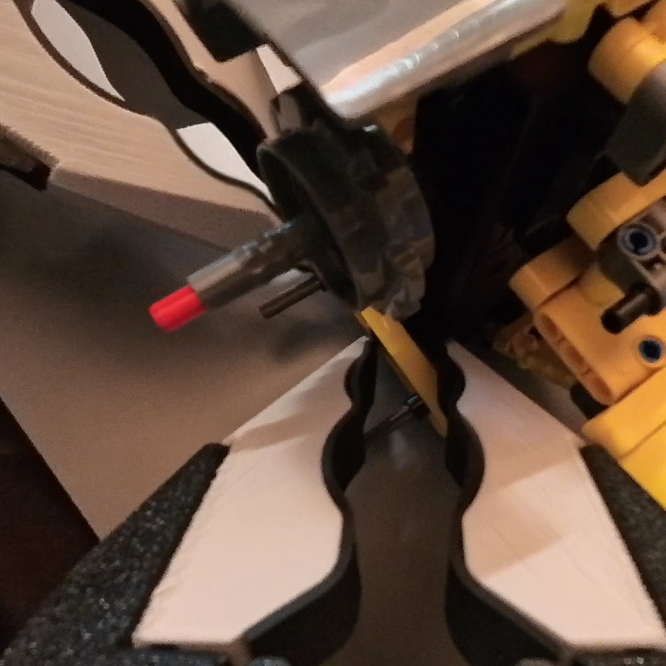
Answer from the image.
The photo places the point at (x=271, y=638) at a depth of 6.2 cm.
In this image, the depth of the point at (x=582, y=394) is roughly 10.6 cm.
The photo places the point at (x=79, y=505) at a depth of 15.4 cm.
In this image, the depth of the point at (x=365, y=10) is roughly 5.9 cm.
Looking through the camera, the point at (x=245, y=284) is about 8.7 cm away.
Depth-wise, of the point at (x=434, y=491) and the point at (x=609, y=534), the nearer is the point at (x=609, y=534).
